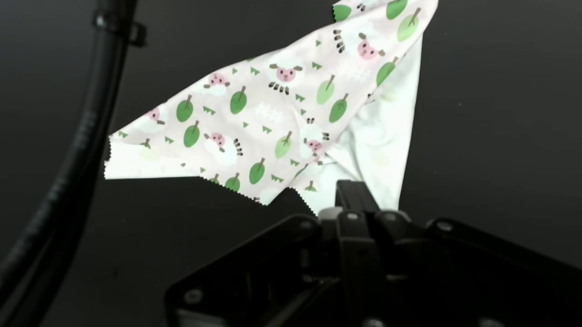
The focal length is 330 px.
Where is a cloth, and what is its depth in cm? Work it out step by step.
Pixel: (243, 132)
Endpoints: (254, 58), (321, 179)
Span in pixels = √((321 − 254)² + (179 − 58)²) = 138 px
Actual span ≈ 11.4 cm
Distance from the camera = focal length × actual span / span in pixels = 330 × 11.4 / 138 = 27.3 cm
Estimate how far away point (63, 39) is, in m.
0.274
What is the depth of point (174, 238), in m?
0.307
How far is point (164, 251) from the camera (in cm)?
31.0
